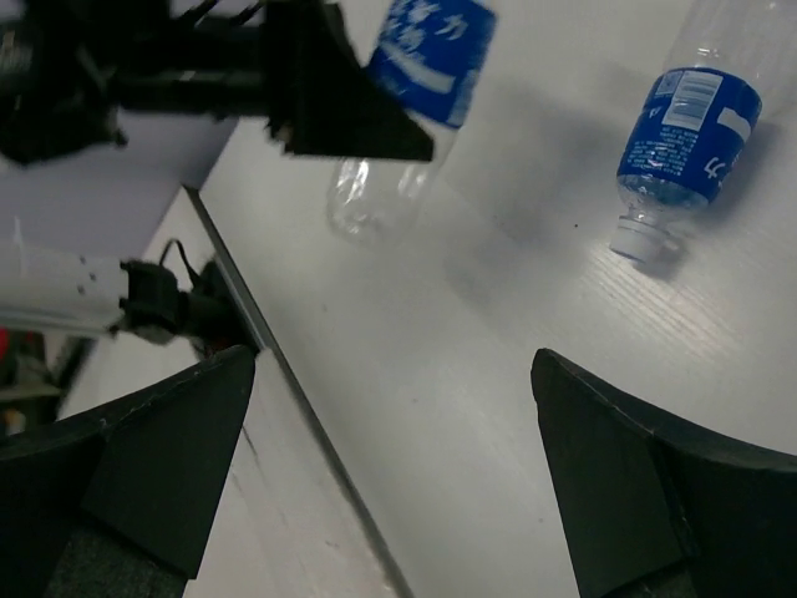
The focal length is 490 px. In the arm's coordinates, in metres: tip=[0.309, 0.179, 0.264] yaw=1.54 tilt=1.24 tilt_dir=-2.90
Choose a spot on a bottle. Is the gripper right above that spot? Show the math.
Bottle: at (726, 69)
Spot straight below the gripper: (626, 400)
Error right in the picture ≈ 0.094 m
Error up in the picture ≈ 0.186 m
Picture right, in the arm's axes = (cos(yaw), sin(yaw)) = (cos(1.54), sin(1.54)) = (0.031, 1.000)
Picture up, in the arm's axes = (-sin(yaw), cos(yaw)) = (-1.000, 0.031)
Move = error right × picture right + error up × picture up = 0.094 × (0.031, 1.000) + 0.186 × (-1.000, 0.031) = (-0.183, 0.100) m
New position = tip + move = (0.309, 0.179) + (-0.183, 0.100) = (0.126, 0.279) m
Length of the move = √((-0.183)² + 0.100²) = 0.209 m
Lined up (within 0.02 m)? 0.209 ≥ 0.02, so no
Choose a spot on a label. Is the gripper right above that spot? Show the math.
Label: at (427, 61)
Spot straight below the gripper: (626, 400)
Error right in the picture ≈ -0.039 m
Error up in the picture ≈ 0.180 m
Picture right, in the arm's axes = (cos(yaw), sin(yaw)) = (cos(1.54), sin(1.54)) = (0.031, 1.000)
Picture up, in the arm's axes = (-sin(yaw), cos(yaw)) = (-1.000, 0.031)
Move = error right × picture right + error up × picture up = -0.039 × (0.031, 1.000) + 0.180 × (-1.000, 0.031) = (-0.181, -0.033) m
New position = tip + move = (0.309, 0.179) + (-0.181, -0.033) = (0.128, 0.146) m
Length of the move = √((-0.181)² + (-0.033)²) = 0.184 m
Lined up (within 0.02 m)? 0.184 ≥ 0.02, so no
